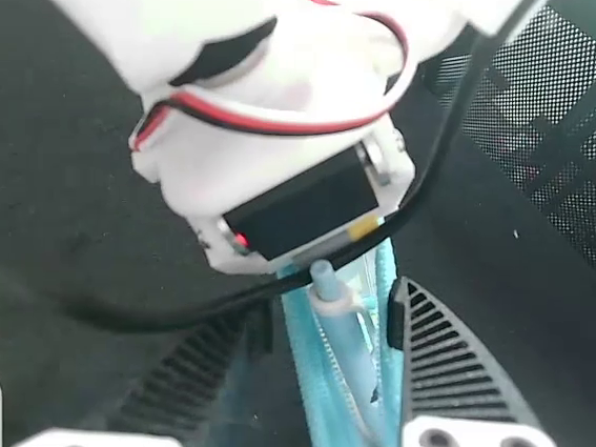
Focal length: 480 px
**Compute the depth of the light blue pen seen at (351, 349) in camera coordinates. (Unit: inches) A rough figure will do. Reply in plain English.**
Somewhere near 5 in.

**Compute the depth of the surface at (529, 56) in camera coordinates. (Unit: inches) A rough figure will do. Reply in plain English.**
Somewhere near 17 in.

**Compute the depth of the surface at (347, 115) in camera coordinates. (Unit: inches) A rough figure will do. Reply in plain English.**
Somewhere near 4 in.

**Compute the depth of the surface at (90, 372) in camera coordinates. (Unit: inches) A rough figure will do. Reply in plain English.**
Somewhere near 10 in.

